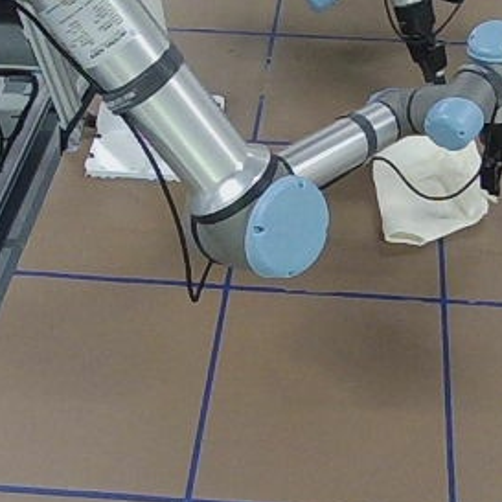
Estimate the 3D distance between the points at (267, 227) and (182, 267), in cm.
56.6
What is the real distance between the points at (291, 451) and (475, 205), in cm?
61.3
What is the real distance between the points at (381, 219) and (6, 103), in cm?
200.1
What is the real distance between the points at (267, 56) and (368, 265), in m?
0.692
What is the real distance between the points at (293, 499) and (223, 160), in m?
0.537
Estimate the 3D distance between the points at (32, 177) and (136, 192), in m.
1.479
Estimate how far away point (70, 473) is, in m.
1.049
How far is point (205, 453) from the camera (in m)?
1.064
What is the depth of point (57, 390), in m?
1.132
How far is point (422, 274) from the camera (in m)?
1.273
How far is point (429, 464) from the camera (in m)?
1.059
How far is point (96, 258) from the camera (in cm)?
129.5
